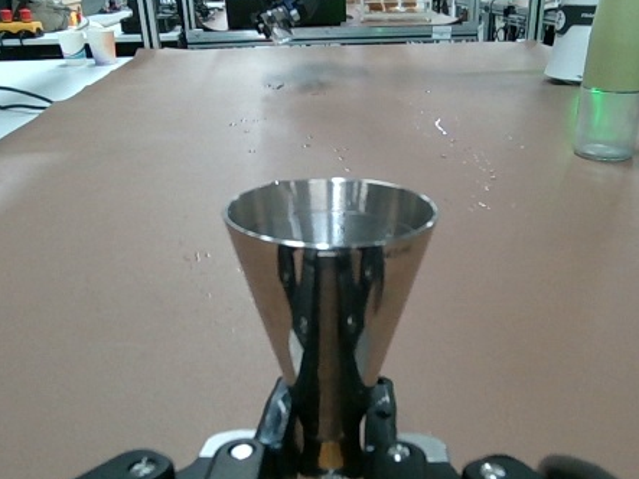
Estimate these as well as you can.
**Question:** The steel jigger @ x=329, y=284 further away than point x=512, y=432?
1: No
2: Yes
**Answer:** 1

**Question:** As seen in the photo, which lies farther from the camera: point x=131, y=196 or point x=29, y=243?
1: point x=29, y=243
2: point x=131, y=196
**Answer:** 2

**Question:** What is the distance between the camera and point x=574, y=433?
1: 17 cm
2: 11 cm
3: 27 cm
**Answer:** 3

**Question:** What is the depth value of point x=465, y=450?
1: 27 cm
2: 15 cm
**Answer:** 1

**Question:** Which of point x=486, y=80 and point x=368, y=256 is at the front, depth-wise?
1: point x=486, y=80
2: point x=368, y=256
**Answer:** 2

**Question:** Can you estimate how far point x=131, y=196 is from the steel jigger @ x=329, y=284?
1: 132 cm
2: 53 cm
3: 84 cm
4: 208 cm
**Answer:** 2

